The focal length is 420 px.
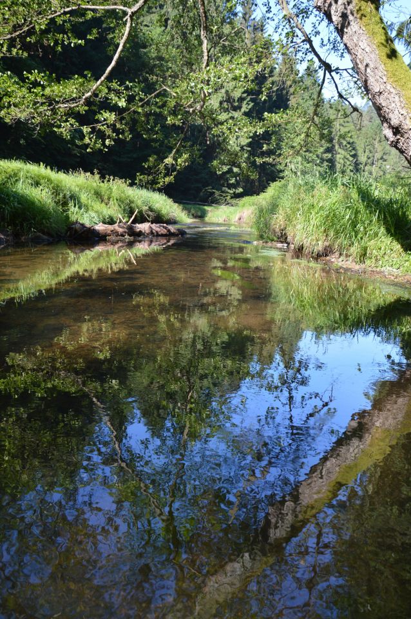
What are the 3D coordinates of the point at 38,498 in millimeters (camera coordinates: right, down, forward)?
(-568, 642, 1443)

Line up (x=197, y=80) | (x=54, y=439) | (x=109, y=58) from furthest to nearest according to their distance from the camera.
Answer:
(x=109, y=58)
(x=197, y=80)
(x=54, y=439)

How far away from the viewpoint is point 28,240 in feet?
31.3

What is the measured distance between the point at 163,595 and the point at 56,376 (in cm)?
166

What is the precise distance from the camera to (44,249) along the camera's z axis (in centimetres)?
857

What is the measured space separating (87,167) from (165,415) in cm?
3255

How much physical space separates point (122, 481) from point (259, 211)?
529 inches

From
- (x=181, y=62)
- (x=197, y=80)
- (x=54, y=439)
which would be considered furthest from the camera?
(x=181, y=62)

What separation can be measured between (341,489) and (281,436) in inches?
16.5

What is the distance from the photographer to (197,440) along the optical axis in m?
1.90

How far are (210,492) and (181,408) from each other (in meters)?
0.72

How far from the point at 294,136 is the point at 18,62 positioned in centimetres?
1839

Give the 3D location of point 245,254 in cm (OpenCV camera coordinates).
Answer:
(94, -128, 987)

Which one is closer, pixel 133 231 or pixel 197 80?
pixel 197 80

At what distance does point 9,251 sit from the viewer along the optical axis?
7867mm

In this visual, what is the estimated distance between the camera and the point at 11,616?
1014mm

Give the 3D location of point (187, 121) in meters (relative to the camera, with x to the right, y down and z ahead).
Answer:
(-0.37, -3.96, 8.94)

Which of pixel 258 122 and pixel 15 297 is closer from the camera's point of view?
pixel 15 297

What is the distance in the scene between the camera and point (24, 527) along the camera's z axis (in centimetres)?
130

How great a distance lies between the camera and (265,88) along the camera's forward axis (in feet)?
31.0

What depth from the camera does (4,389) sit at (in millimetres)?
2281

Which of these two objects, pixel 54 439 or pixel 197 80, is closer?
pixel 54 439

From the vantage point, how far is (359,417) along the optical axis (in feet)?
7.23
